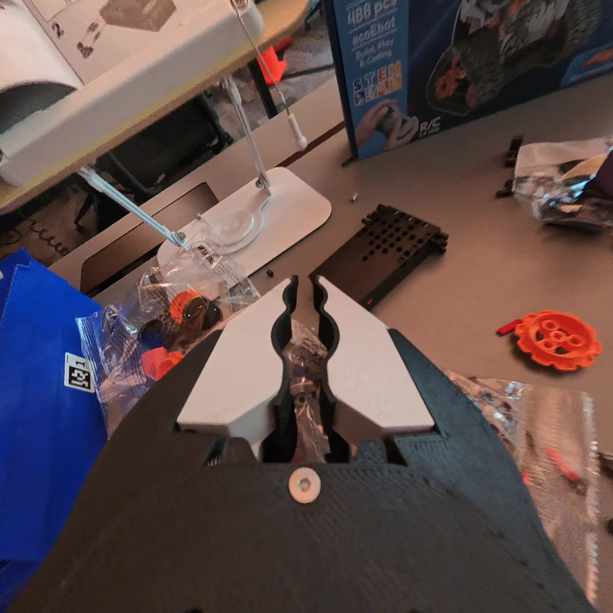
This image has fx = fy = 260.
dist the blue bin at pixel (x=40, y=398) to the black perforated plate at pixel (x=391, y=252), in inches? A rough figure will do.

12 inches

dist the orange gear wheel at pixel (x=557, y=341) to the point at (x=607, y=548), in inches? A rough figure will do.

4 inches

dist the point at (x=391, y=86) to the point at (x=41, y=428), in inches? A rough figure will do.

17 inches

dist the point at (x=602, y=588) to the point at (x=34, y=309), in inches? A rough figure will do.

17 inches

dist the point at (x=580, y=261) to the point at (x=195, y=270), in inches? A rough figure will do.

13 inches

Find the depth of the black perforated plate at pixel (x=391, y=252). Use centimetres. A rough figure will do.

22 centimetres

